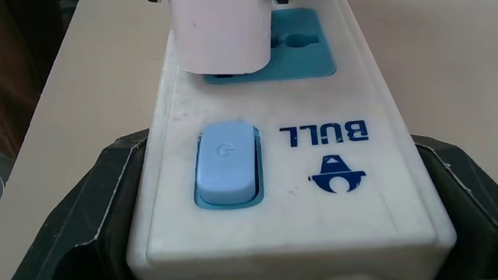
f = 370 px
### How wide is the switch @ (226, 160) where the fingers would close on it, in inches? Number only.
0.4

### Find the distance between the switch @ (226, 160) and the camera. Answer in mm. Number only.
70

